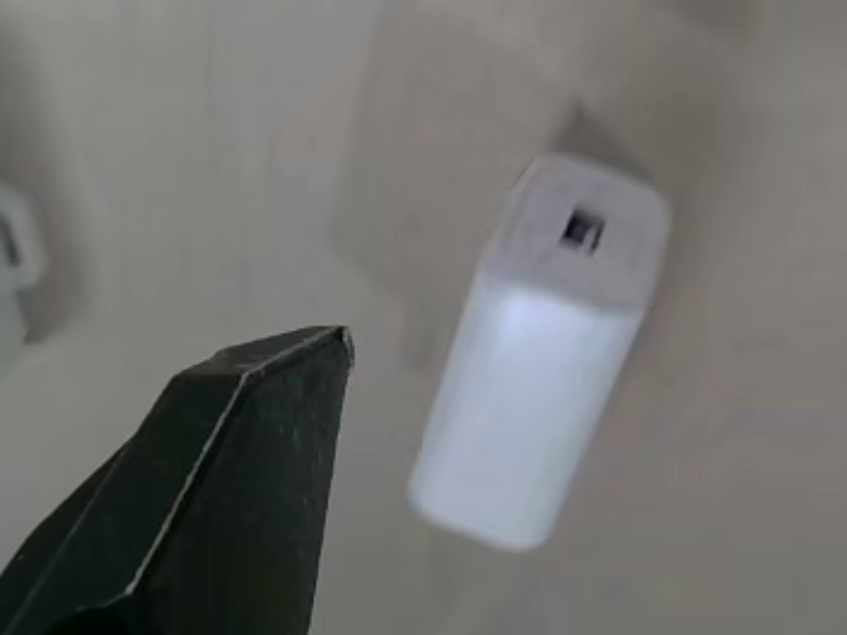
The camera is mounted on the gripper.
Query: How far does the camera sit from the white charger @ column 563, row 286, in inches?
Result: 5.0 in.
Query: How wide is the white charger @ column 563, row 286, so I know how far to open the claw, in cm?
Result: 2.3 cm.
